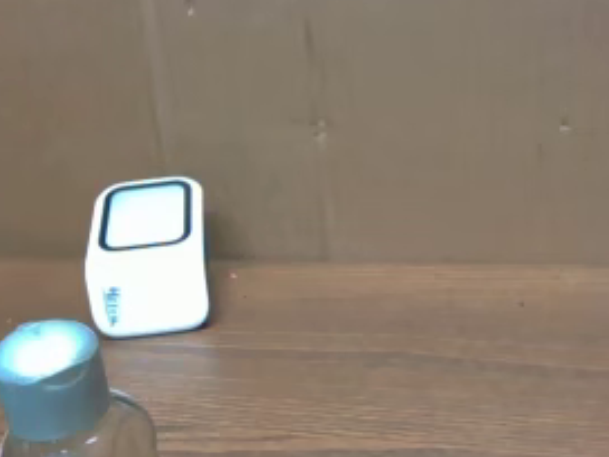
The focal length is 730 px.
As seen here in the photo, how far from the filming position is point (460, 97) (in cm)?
58.0

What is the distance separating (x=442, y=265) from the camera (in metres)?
0.626

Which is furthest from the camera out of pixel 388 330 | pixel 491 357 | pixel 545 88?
pixel 545 88

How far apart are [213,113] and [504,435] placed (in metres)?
0.375

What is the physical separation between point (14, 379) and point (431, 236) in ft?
1.554

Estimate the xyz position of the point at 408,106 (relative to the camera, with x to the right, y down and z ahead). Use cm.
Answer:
(8.3, -9.6, 59.3)

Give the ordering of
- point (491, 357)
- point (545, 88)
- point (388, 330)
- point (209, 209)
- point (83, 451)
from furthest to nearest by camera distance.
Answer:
point (209, 209) > point (545, 88) > point (388, 330) > point (491, 357) > point (83, 451)

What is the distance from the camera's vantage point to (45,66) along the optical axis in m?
0.669

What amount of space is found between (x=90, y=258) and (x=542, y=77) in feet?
1.200

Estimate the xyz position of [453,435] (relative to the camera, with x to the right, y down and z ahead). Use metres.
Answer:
(0.084, 0.117, 0.404)

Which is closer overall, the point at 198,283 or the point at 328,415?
the point at 328,415

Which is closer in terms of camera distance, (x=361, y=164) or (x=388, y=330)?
(x=388, y=330)

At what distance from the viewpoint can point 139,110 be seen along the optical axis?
659mm

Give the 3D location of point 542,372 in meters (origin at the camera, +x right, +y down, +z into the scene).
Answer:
(0.150, 0.091, 0.455)

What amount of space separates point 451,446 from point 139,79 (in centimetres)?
42.1

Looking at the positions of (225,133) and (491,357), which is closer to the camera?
(491,357)

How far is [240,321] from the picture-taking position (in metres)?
0.558

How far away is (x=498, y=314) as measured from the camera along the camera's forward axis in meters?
0.534

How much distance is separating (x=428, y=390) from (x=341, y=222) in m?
0.228

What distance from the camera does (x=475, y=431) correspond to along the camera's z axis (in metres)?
0.406

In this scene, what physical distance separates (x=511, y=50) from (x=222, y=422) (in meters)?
0.345

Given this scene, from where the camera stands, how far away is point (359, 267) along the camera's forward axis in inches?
25.05

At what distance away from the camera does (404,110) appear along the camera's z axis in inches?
23.44
